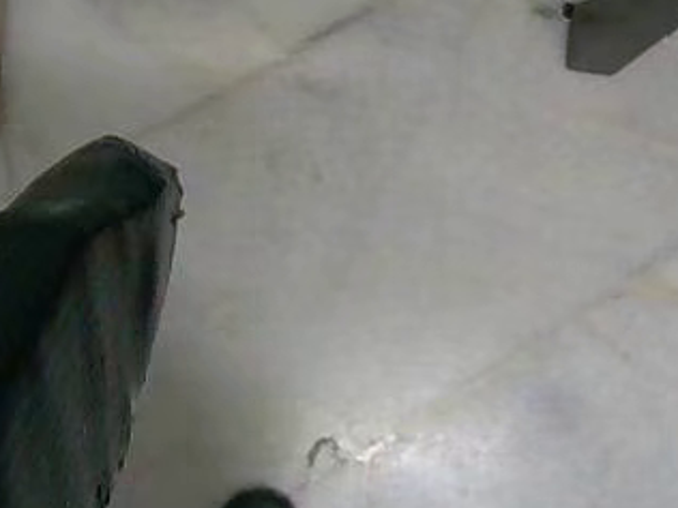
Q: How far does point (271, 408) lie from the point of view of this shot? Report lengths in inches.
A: 26.5 in
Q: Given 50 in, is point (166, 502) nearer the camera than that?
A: Yes
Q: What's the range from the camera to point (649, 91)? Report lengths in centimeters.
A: 67.9 cm
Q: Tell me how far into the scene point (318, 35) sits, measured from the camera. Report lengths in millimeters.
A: 666 mm
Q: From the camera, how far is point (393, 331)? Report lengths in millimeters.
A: 676 mm
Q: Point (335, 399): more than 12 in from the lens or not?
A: Yes
